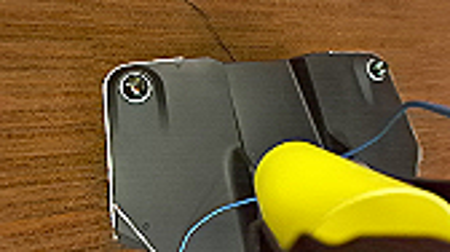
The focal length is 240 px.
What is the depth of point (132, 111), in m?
0.419
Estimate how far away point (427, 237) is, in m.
0.098
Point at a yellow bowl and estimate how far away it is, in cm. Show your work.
Position in the image: (341, 194)
Edge pixels: (258, 197), (419, 189)
Span in pixels = √((419 − 258)² + (197 − 189)²) = 161 px
True span ≈ 8.9 cm
Depth = focal length × true span / span in pixels = 240 × 8.9 / 161 = 13.3 cm
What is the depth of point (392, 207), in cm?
14.3
